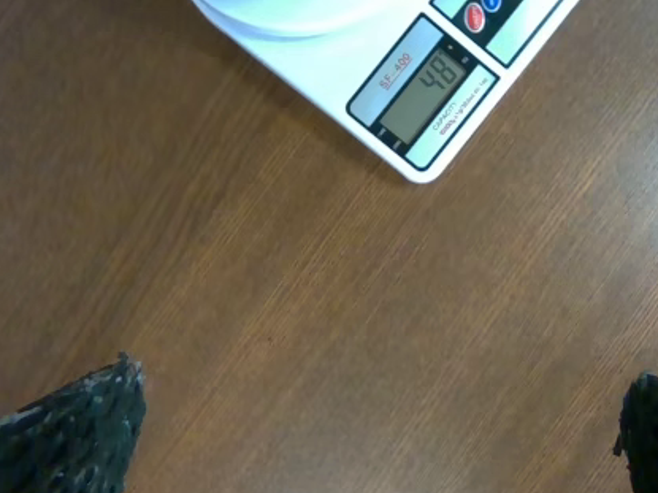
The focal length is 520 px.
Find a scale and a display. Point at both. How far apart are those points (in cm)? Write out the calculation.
Scale: at (401, 38), depth ≈ 27.7 cm
Display: at (441, 75), depth ≈ 28.0 cm
Offset in the image plane ≈ 2.9 cm
Depth offset = 28.0 - 27.7 = 0.3 cm
Straight-line distance = √(offset in the image plane² + depth offset²) = √(2.9² + 0.3²) = 2.9 cm
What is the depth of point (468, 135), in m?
0.282
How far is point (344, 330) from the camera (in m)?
0.294
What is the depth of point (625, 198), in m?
0.291
